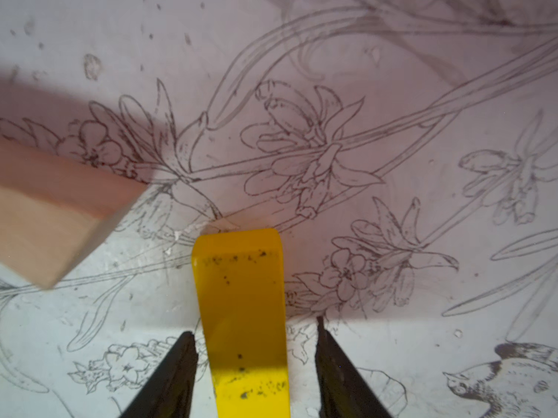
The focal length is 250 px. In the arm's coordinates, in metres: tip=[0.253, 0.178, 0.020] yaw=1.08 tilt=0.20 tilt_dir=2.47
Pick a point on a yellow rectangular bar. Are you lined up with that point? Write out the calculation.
Yellow rectangular bar: pixel (237, 261)
Spot straight below the gripper: (257, 346)
Gap right in the picture ≈ -0.006 m
Gap up in the picture ≈ 0.035 m
Picture right, in the arm's axes = (cos(yaw), sin(yaw)) = (cos(1.08), sin(1.08)) = (0.471, 0.882)
Picture up, in the arm's axes = (-sin(yaw), cos(yaw)) = (-0.882, 0.471)
Move = gap right × picture right + gap up × picture up = -0.006 × (0.471, 0.882) + 0.035 × (-0.882, 0.471) = (-0.034, 0.011) m
New position = tip + move = (0.253, 0.178) + (-0.034, 0.011) = (0.219, 0.189) m
Distance to move = √((-0.034)² + 0.011²) = 0.036 m
Lined up (within 0.02 m)? 0.036 ≥ 0.02, so no
